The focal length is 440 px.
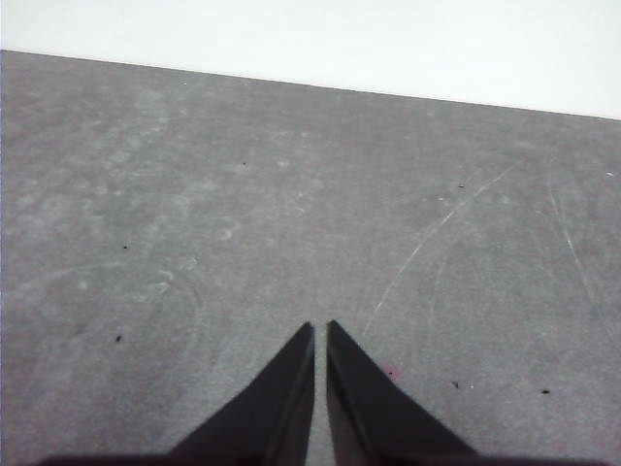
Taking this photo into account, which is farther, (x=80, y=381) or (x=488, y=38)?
(x=488, y=38)

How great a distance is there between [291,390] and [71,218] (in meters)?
0.322

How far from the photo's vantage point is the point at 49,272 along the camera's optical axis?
0.957 ft

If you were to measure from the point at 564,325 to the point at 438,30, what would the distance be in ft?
1.603

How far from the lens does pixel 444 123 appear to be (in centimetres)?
60.5

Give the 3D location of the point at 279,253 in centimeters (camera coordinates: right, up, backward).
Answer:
(-2.9, -1.7, -33.5)

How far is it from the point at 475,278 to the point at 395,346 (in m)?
0.103

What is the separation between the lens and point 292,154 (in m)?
0.477

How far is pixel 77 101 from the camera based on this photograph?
0.534 m

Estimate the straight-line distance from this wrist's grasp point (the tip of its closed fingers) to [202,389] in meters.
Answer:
0.138

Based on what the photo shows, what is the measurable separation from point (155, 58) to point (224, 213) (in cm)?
43.0

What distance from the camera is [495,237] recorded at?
1.263 feet

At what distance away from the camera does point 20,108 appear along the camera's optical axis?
0.500 metres

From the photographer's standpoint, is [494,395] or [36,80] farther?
[36,80]

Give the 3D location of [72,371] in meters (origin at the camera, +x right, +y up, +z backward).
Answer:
(-0.130, -0.074, -0.233)

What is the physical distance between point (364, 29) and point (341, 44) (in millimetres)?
39

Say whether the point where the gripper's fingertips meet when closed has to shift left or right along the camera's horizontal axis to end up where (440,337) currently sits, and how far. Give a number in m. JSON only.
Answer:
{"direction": "right", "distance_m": 0.078}

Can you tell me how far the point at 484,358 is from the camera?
273 mm

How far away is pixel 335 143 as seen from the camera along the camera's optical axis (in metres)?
0.516

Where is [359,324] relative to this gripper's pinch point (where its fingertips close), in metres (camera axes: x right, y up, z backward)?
(0.026, -0.031, -0.161)

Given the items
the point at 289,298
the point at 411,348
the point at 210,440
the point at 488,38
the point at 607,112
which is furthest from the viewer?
the point at 607,112

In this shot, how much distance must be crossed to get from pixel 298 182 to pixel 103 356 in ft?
0.793

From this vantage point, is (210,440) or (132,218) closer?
(210,440)

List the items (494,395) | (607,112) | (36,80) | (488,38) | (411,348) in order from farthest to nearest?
(607,112) > (488,38) > (36,80) > (411,348) > (494,395)

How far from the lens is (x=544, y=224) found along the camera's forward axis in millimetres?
411

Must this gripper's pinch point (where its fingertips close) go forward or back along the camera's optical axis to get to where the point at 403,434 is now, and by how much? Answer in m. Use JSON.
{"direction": "back", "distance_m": 0.052}

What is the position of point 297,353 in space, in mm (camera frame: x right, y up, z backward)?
(-5, -28, -101)
